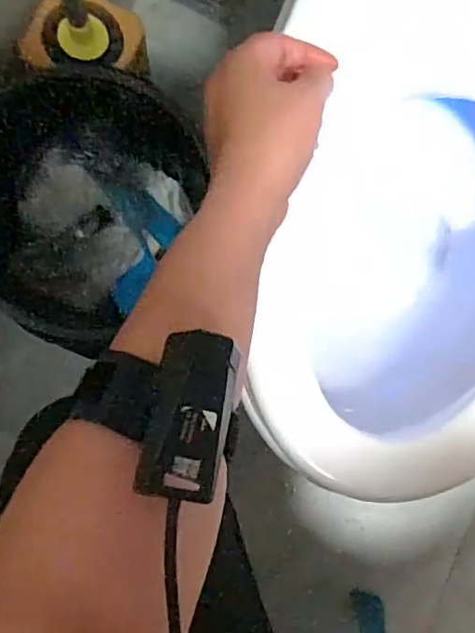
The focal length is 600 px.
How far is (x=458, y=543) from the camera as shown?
0.902 meters

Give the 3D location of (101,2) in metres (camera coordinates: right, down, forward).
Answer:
(-0.131, -0.309, 0.643)

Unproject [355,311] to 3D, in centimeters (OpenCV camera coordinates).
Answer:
(13.5, -0.5, 67.5)

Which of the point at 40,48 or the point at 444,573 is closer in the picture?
the point at 40,48

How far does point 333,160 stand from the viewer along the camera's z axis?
65.8 centimetres

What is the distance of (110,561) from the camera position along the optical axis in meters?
0.278

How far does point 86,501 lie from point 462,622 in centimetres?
86.8

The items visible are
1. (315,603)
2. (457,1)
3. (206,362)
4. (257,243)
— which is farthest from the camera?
(315,603)

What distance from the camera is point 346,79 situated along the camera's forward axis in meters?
0.553

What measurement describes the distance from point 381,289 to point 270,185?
38.2 centimetres

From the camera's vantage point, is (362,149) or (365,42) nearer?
(365,42)

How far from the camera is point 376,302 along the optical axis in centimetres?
68.0

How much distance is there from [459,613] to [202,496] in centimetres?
86.1

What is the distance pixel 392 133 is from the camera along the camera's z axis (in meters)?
0.656

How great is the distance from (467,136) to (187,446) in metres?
0.548

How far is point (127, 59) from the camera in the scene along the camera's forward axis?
26.30 inches

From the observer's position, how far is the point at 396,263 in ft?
2.246

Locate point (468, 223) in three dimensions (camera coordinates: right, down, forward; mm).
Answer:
(266, -107, 675)

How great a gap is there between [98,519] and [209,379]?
0.092 meters

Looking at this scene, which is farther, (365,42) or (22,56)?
(22,56)

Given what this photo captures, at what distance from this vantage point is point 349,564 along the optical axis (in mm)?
900

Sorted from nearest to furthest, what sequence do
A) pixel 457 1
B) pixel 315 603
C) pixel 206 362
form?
pixel 206 362 < pixel 457 1 < pixel 315 603

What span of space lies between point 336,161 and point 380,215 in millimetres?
78
